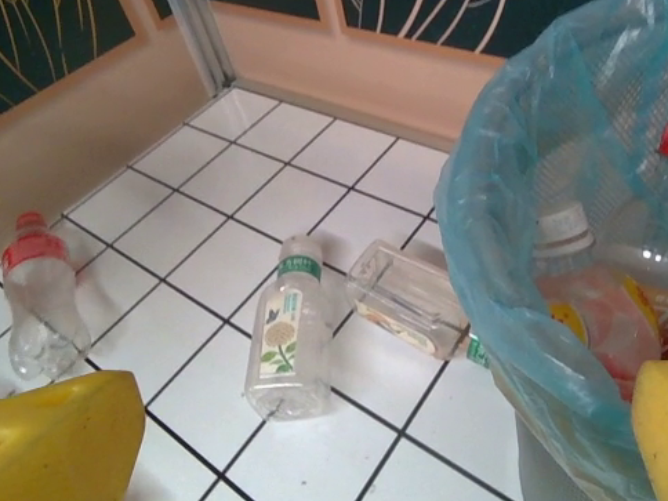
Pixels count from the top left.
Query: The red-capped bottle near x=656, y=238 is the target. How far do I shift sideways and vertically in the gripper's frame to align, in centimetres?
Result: In the gripper's frame, pointing the fingers straight at the red-capped bottle near x=656, y=238 calls for a shift of 16.1 cm right and 9.0 cm down.
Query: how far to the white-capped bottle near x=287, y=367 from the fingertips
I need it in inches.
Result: It measures 13.1 in.
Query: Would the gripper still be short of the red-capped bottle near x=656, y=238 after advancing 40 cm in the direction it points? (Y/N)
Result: N
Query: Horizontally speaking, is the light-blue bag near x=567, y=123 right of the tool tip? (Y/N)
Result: Y
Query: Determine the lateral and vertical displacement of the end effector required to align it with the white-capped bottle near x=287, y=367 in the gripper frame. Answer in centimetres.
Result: The in-plane displacement from the gripper axis to the white-capped bottle near x=287, y=367 amounts to 6.6 cm left and 22.3 cm down.
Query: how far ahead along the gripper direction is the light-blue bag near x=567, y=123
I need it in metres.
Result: Close to 0.177 m.
